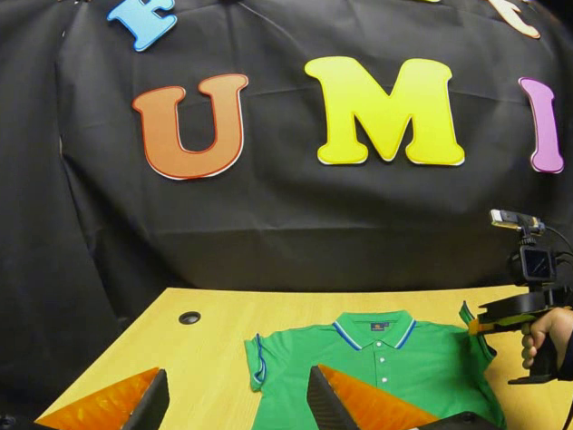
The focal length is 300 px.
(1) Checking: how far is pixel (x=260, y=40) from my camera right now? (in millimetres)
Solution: 589 millimetres
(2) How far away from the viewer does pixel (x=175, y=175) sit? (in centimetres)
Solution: 66.5 centimetres
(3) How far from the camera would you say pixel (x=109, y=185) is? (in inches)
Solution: 26.0 inches
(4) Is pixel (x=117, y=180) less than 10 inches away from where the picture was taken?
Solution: no
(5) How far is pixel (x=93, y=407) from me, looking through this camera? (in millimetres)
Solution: 73 millimetres
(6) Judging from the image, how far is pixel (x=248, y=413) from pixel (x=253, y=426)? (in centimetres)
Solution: 2.9 centimetres
